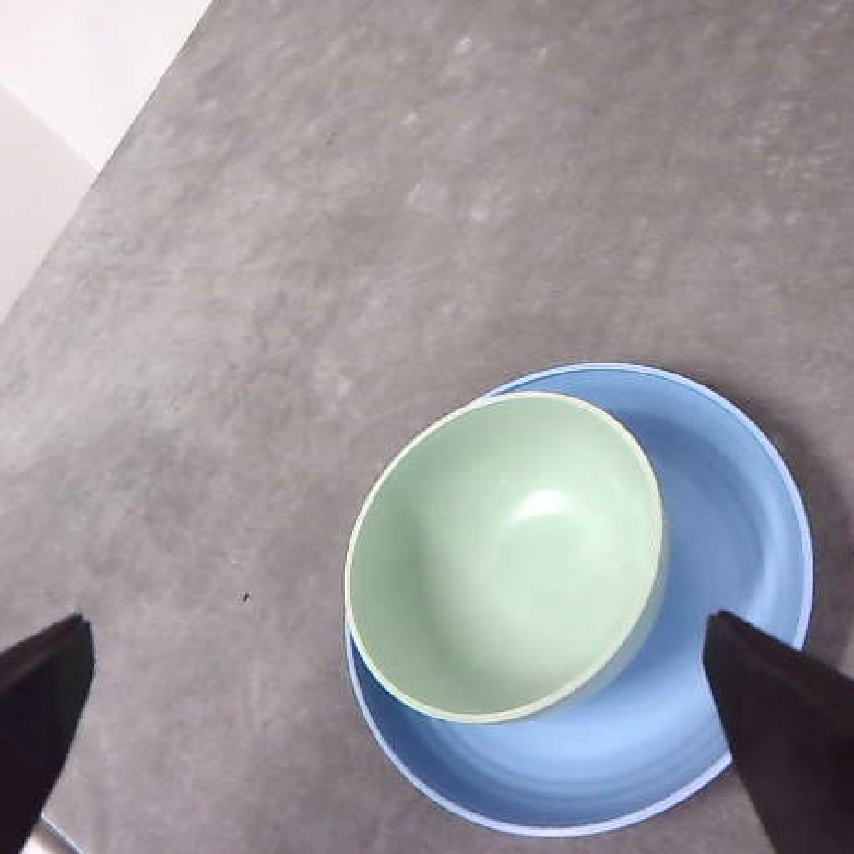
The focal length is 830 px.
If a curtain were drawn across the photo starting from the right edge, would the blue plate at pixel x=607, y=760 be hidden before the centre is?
yes
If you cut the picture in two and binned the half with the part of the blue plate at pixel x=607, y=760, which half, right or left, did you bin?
right
